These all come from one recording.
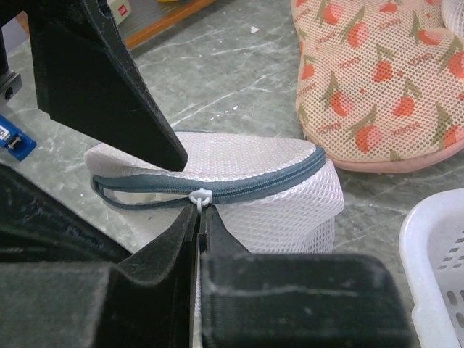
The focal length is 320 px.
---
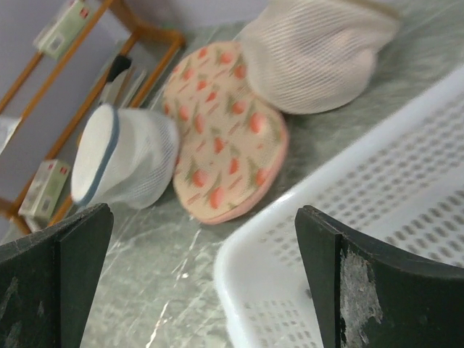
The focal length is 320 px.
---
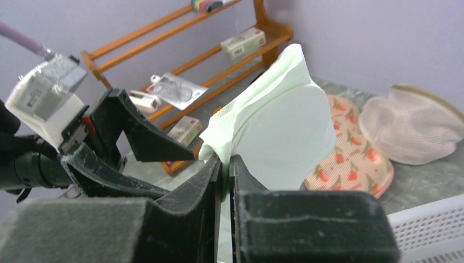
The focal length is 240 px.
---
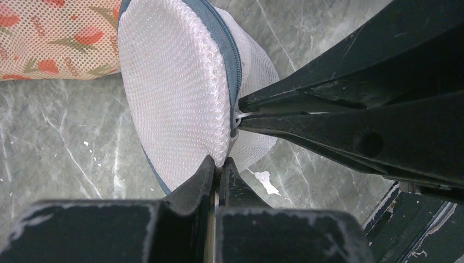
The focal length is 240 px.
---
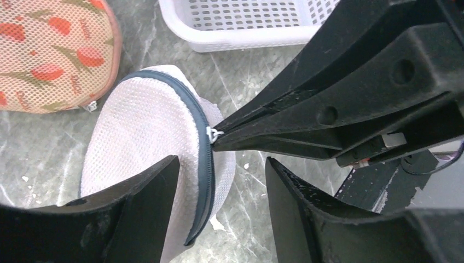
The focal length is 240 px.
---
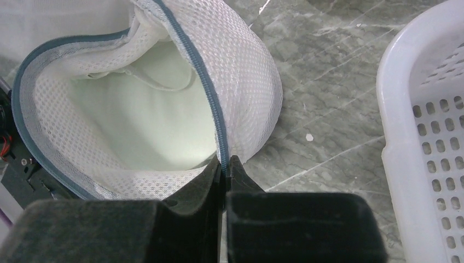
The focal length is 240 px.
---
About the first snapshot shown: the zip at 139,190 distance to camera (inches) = 5.8
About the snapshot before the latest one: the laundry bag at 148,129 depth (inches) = 6.5
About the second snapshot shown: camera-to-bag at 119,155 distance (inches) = 15.9
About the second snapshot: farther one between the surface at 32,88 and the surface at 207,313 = surface at 32,88
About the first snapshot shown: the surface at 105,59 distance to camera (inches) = 4.7
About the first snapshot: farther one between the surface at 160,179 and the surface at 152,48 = surface at 152,48
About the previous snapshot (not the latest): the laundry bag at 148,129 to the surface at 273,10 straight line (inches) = 12.0
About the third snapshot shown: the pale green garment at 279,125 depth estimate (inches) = 6.2
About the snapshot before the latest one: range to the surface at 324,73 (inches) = 4.1
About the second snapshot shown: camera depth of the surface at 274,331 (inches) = 10.3
